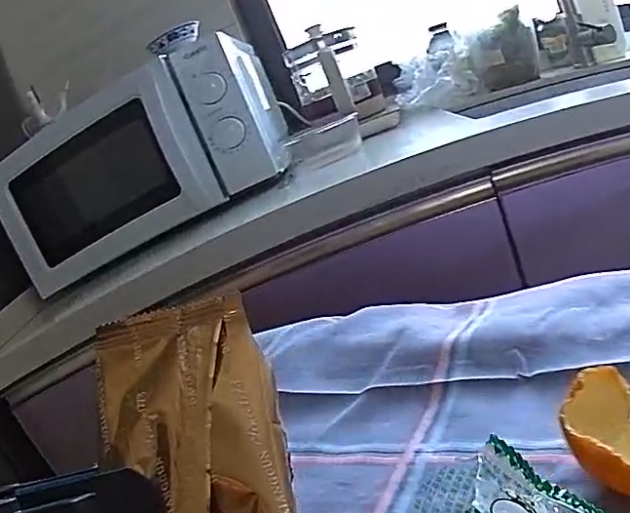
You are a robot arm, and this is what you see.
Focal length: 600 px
(1) Find the distance between pixel <225, 460> and the camera. I need it in inches. Format: JSON
Solution: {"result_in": 7.2}
(2) What is the depth value of pixel <89, 169>? I need it in inches. Format: JSON
Solution: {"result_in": 35.0}
(3) Which is nearer to us in this shot, pixel <262, 412> or pixel <336, 242>? Format: JSON
Solution: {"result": "pixel <262, 412>"}
(4) How far is pixel <356, 329> from where the picture was taken? I need it in inches. Format: JSON
Solution: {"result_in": 16.9}
(5) Pixel <16, 431> from pixel <596, 329>, distance? I need it in inches. Format: JSON
Solution: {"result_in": 32.5}
(6) Which is closer to where the photo was taken from, pixel <596, 329> or pixel <16, 431>? Format: JSON
Solution: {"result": "pixel <596, 329>"}
